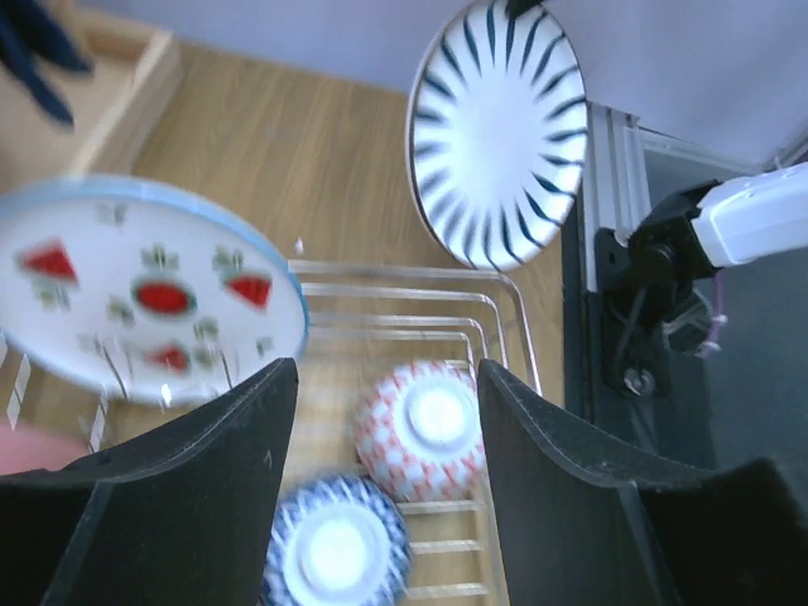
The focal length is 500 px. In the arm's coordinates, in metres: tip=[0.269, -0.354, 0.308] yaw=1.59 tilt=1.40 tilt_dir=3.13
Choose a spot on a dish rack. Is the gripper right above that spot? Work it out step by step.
Dish rack: at (380, 318)
Going straight down, the gripper lands at: (342, 493)
Offset right in the picture ≈ 0.031 m
Offset up in the picture ≈ 0.173 m
Picture right, in the arm's axes = (cos(yaw), sin(yaw)) = (cos(1.59), sin(1.59)) = (-0.019, 1.000)
Picture up, in the arm's axes = (-sin(yaw), cos(yaw)) = (-1.000, -0.019)
Move = offset right * picture right + offset up * picture up = 0.031 * (-0.019, 1.000) + 0.173 * (-1.000, -0.019) = (-0.174, 0.028) m
Target = tip + move = (0.269, -0.354) + (-0.174, 0.028) = (0.095, -0.326) m
Length of the move = sqrt((-0.174)^2 + 0.028^2) = 0.176 m
Lined up (within 0.02 m)? 0.176 >= 0.02, so no
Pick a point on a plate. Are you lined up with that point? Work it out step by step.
Plate: at (144, 293)
Going straight down, the gripper lands at: (342, 493)
Offset right in the picture ≈ -0.142 m
Offset up in the picture ≈ 0.115 m
Picture right, in the arm's axes = (cos(yaw), sin(yaw)) = (cos(1.59), sin(1.59)) = (-0.019, 1.000)
Picture up, in the arm's axes = (-sin(yaw), cos(yaw)) = (-1.000, -0.019)
Move = offset right * picture right + offset up * picture up = -0.142 * (-0.019, 1.000) + 0.115 * (-1.000, -0.019) = (-0.112, -0.144) m
Target = tip + move = (0.269, -0.354) + (-0.112, -0.144) = (0.157, -0.498) m
Length of the move = sqrt((-0.112)^2 + (-0.144)^2) = 0.182 m
Lined up (within 0.02 m)? 0.182 >= 0.02, so no
